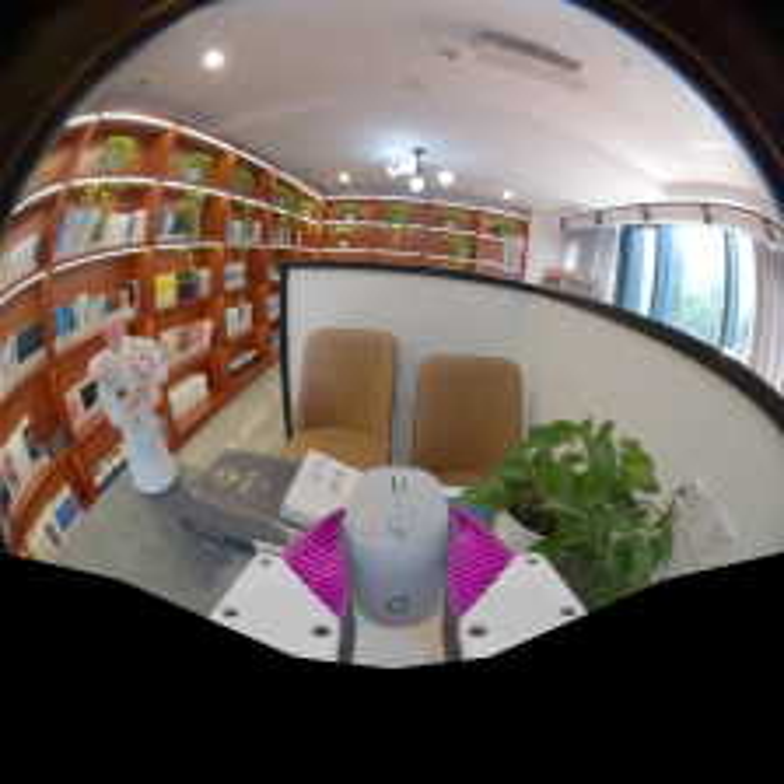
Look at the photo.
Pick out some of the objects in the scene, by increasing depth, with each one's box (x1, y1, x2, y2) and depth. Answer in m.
1. green potted plant: [455, 420, 682, 609]; 0.279 m
2. pink flower: [126, 340, 168, 385]; 0.364 m
3. white vase: [122, 420, 178, 494]; 0.475 m
4. white book: [280, 452, 360, 528]; 0.481 m
5. brown leather chair: [413, 354, 522, 486]; 1.036 m
6. brown leather chair: [284, 329, 399, 469]; 1.296 m
7. green potted plant: [178, 186, 206, 266]; 1.454 m
8. green potted plant: [234, 164, 256, 196]; 1.938 m
9. ceiling light: [385, 147, 455, 192]; 1.992 m
10. gray curtain: [564, 228, 620, 301]; 2.941 m
11. green potted plant: [490, 217, 514, 238]; 3.842 m
12. green potted plant: [441, 210, 462, 231]; 3.914 m
13. green potted plant: [336, 203, 360, 220]; 3.986 m
14. green potted plant: [329, 224, 357, 248]; 4.116 m

